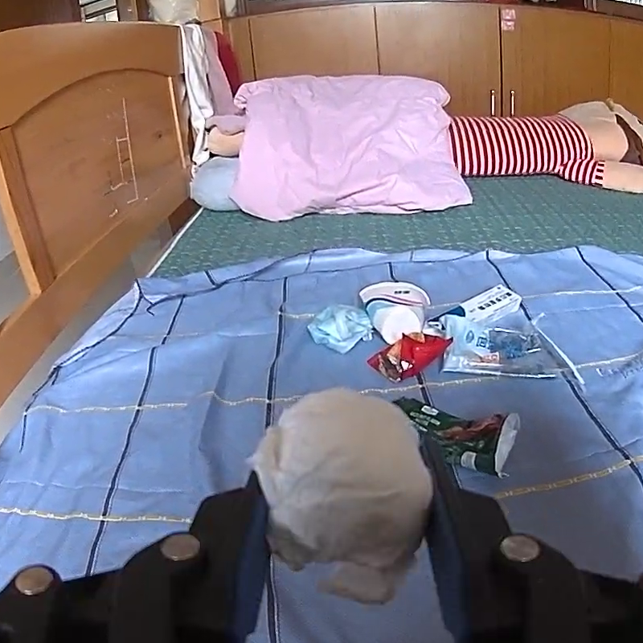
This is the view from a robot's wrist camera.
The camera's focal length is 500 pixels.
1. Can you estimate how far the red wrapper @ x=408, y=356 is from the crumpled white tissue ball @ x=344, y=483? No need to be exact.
452 mm.
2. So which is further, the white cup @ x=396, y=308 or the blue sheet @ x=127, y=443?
The white cup.
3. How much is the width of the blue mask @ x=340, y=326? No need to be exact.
72 mm.
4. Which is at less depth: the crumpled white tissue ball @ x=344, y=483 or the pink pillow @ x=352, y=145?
The crumpled white tissue ball.
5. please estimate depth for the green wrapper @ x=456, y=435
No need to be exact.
424 mm.
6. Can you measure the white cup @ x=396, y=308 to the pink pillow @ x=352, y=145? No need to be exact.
569 mm.
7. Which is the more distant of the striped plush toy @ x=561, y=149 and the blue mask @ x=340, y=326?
The striped plush toy.
